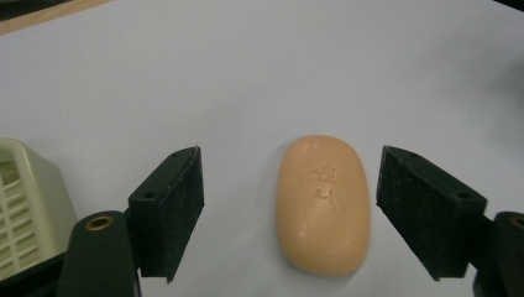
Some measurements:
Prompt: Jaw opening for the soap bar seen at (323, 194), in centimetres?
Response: 6 centimetres

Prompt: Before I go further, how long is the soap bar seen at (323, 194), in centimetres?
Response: 9 centimetres

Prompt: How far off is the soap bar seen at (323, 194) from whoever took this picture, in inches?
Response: 6 inches

